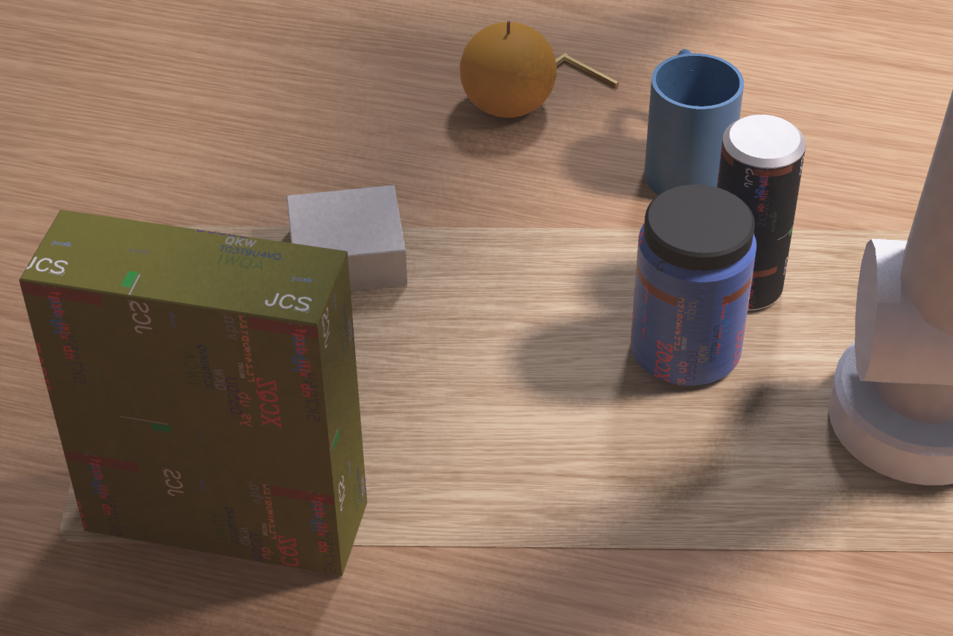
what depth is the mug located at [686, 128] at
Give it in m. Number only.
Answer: 1.24
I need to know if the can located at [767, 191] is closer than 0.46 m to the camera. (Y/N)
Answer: N
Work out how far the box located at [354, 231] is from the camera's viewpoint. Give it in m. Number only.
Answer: 1.22
